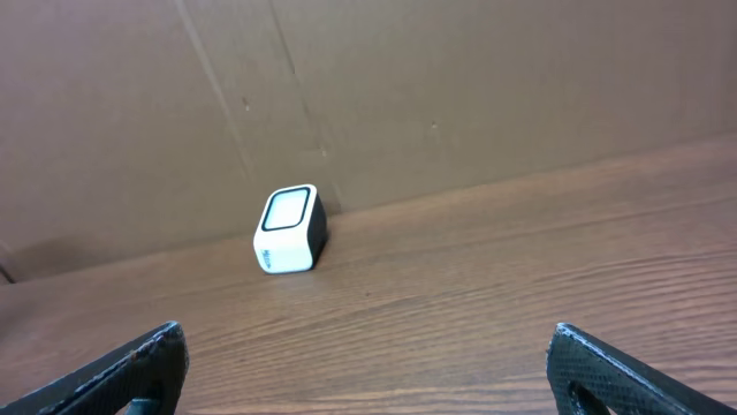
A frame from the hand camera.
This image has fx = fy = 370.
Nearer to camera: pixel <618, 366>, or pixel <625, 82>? Pixel <618, 366>
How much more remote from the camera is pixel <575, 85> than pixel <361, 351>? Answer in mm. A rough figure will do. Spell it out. One hundred sixty millimetres
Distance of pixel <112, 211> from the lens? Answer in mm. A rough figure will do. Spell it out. Seven hundred sixty-five millimetres
